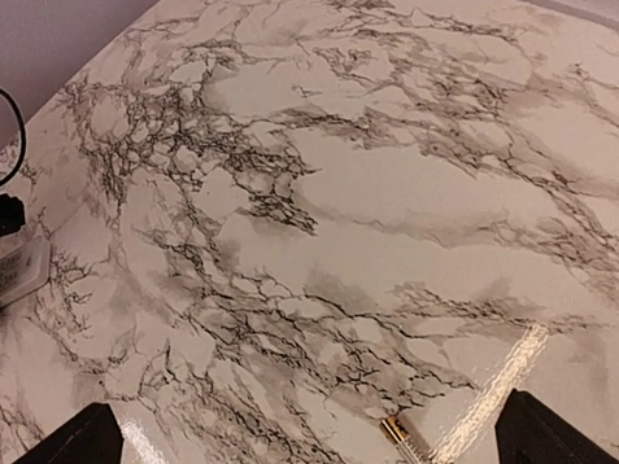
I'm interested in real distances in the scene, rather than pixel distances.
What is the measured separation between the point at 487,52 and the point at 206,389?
0.35 meters

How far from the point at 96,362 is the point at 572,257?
0.35 metres

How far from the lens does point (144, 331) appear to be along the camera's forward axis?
1.056 ft

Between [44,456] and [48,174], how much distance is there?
51.4cm

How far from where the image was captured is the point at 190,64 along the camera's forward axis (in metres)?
0.50

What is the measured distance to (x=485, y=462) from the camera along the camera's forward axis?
207 millimetres

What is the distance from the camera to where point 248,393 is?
0.27 meters

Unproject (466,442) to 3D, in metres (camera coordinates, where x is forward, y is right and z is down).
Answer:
(0.216, 0.085, 0.115)

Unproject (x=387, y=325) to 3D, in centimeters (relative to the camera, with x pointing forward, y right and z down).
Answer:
(26.6, 4.7, 5.7)

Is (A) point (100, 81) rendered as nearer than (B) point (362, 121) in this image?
No

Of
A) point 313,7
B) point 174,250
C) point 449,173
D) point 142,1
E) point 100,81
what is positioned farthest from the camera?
point 142,1

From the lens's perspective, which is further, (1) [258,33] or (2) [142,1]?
(2) [142,1]

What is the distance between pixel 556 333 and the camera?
0.745 ft

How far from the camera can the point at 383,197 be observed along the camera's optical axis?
314 millimetres

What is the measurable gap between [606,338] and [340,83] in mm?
301

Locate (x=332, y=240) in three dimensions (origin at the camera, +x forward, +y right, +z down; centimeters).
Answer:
(31.0, 1.6, 0.6)

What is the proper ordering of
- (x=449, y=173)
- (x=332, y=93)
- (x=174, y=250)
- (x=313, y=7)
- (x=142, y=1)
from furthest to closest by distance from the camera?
1. (x=142, y=1)
2. (x=313, y=7)
3. (x=332, y=93)
4. (x=174, y=250)
5. (x=449, y=173)

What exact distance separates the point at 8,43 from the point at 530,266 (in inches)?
30.09

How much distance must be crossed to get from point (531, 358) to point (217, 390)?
7.69 inches

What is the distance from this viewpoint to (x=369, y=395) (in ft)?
0.81

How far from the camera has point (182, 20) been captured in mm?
580

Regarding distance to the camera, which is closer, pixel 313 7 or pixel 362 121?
pixel 362 121

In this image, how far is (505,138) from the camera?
11.98 inches
